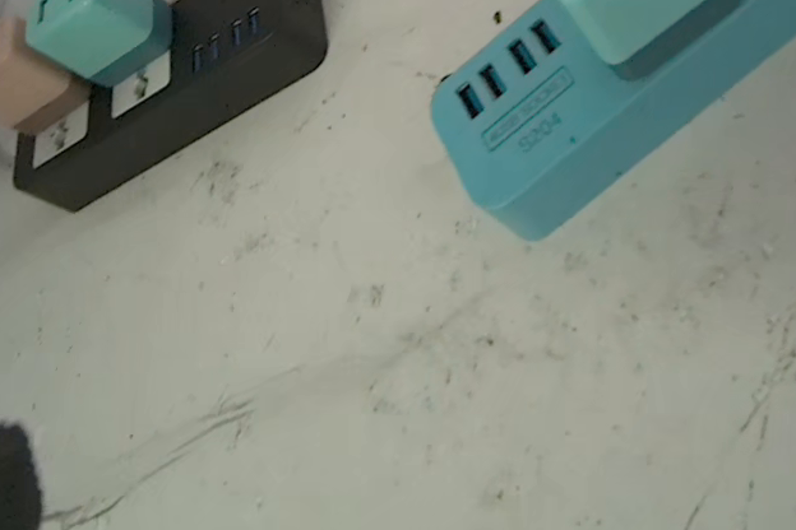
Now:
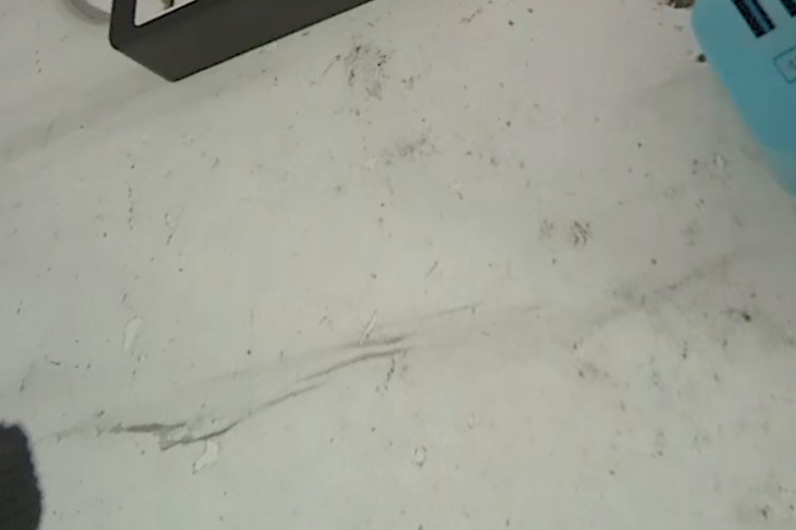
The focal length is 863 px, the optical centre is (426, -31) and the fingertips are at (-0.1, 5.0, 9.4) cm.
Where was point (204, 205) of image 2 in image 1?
[97, 316]
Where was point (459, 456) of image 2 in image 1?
[288, 493]
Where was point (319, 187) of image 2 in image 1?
[186, 287]
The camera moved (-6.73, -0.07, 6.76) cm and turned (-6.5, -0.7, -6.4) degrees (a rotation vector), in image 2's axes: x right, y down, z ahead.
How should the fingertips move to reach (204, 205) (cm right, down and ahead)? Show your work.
Same point in image 1: (97, 316)
Lens distortion: small
Corrected for the turn = (97, 316) rotated by (6.5, 0.7, 6.4) degrees = (91, 170)
Shift in x = 91 − 204 = -113 px
Pixels from centre = 91 − 426 = -335 px
Depth = (focal length × move right − pixels from centre × move ahead) / shift = (863 × (-6.73) − (-335) × 6.76) / (-113) = (-5807.99 − (-2264.6)) / (-113) = -3543.39 / (-113) = 31.4 cm
Right of the camera ≈ -8.1 cm
Down from the camera ≈ 8.1 cm
Offset = (right, down, depth) − fingertips = (-8.1, 8.1, 31.4) − (-0.1, 5.0, 9.4) = (-8.0, 3.1, 22.0) cm
Between the fingers? no
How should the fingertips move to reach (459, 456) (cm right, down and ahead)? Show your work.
Same point in image 1: (288, 493)
Lens distortion: small
Corrected for the turn = (288, 493) rotated by (6.5, 0.7, 6.4) degrees = (258, 350)
Shift in x = 258 − 459 = -201 px
Pixels from centre = 258 − 426 = -168 px
Depth = (focal length × move right − pixels from centre × move ahead) / shift = (863 × (-6.73) − (-168) × 6.76) / (-201) = (-5807.99 − (-1135.68)) / (-201) = -4672.31 / (-201) = 23.2 cm
Right of the camera ≈ 0.9 cm
Down from the camera ≈ 12.3 cm
Offset = (right, down, depth) − fingertips = (0.9, 12.3, 23.2) − (-0.1, 5.0, 9.4) = (1.0, 7.3, 13.8) cm
Between the fingers? no
